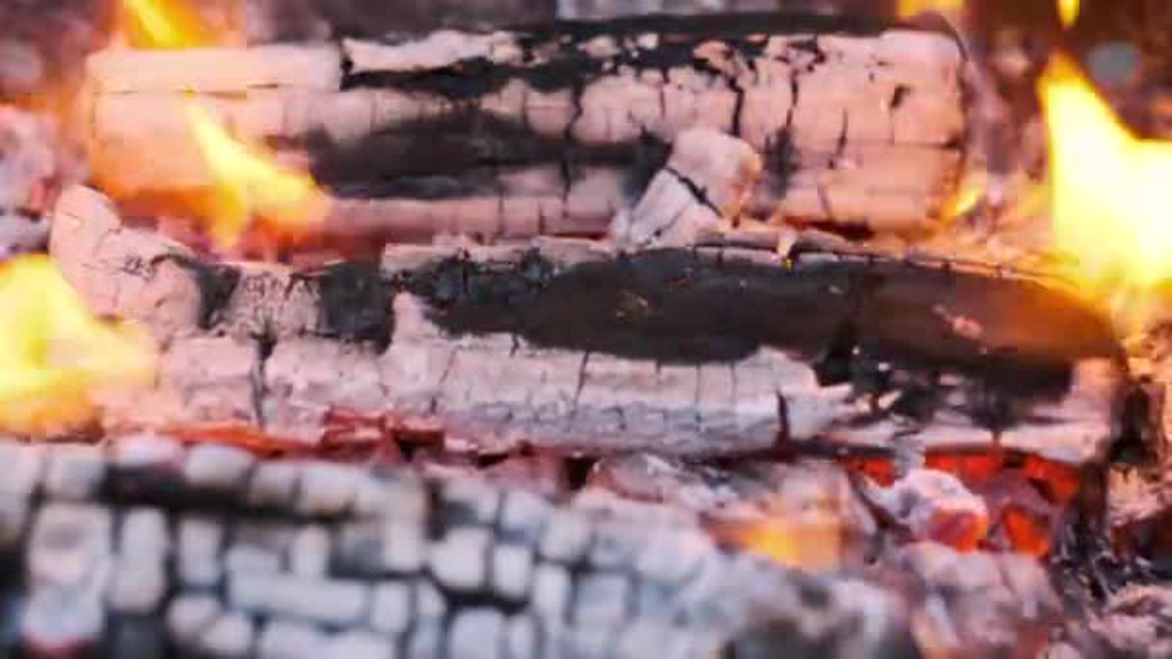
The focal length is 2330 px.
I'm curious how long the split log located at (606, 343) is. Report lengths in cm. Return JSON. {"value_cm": 32.0}
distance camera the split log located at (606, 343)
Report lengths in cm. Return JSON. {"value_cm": 70.2}
